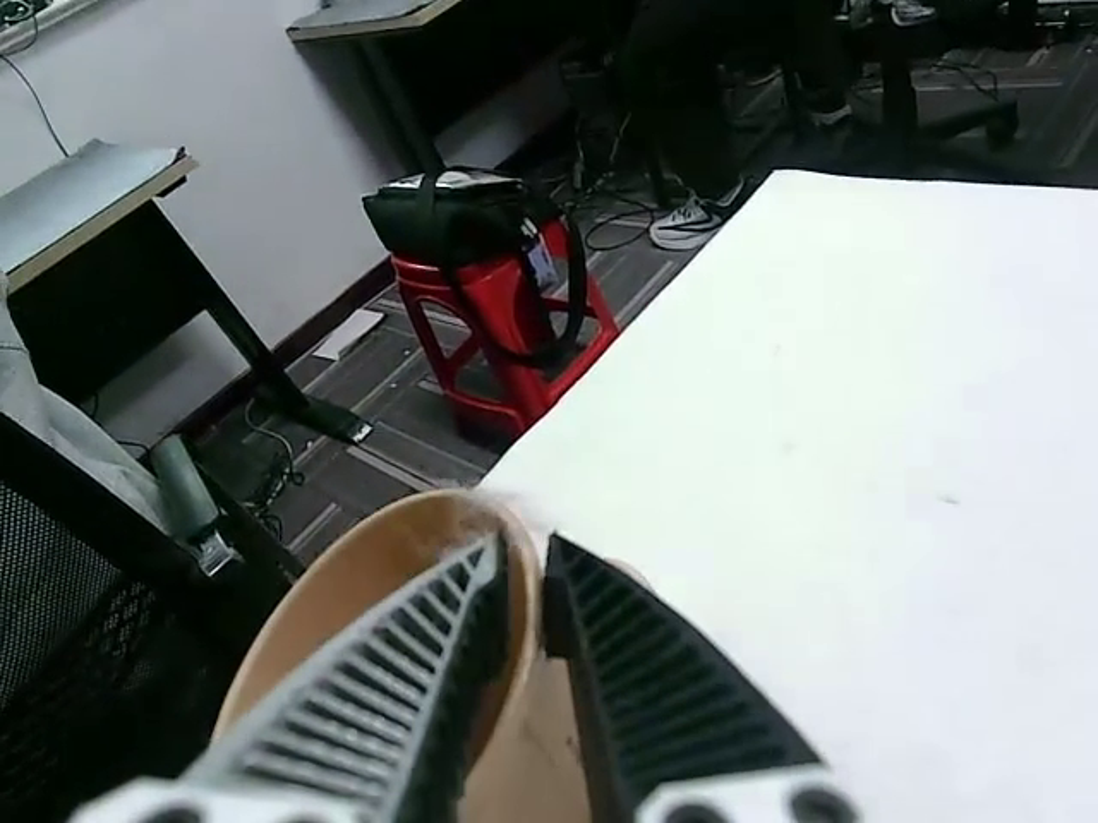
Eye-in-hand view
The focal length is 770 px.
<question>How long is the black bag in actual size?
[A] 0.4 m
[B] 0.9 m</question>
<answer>A</answer>
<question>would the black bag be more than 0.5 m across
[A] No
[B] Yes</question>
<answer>A</answer>
